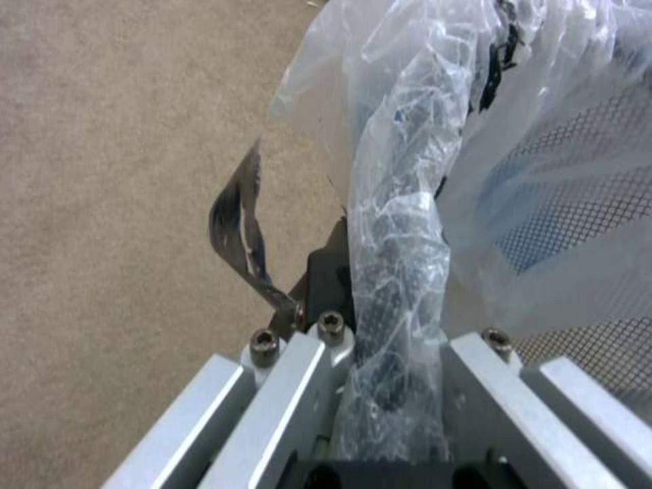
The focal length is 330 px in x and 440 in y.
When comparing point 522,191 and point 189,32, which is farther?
point 189,32

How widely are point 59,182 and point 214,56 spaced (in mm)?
306

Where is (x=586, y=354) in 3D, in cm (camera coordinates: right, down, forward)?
(15.8, 4.9, 20.3)

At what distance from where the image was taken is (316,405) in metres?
0.088

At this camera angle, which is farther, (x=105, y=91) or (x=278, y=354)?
(x=105, y=91)

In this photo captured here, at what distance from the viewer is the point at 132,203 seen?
47.3 centimetres

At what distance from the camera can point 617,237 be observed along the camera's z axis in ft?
0.593

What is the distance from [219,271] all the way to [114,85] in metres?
0.287

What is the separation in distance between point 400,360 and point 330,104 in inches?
3.19

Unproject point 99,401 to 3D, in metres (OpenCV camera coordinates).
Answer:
(-0.262, 0.133, 0.379)

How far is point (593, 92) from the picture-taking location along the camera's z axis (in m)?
0.142

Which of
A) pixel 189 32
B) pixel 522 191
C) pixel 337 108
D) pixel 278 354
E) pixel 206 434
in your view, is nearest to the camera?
pixel 206 434

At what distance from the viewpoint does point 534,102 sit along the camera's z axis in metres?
0.128

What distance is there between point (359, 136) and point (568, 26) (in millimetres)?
80

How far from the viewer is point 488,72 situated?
0.113 metres

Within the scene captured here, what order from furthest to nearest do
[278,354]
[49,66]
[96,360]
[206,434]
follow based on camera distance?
1. [49,66]
2. [96,360]
3. [278,354]
4. [206,434]

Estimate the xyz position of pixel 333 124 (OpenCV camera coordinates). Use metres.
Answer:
(0.002, -0.037, 0.136)

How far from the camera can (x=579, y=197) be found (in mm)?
178

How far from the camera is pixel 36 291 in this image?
39.4 cm

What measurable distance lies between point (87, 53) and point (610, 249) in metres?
0.683

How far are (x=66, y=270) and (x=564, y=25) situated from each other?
1.686ft

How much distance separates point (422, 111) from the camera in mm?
103

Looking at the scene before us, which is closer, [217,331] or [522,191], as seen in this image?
[522,191]
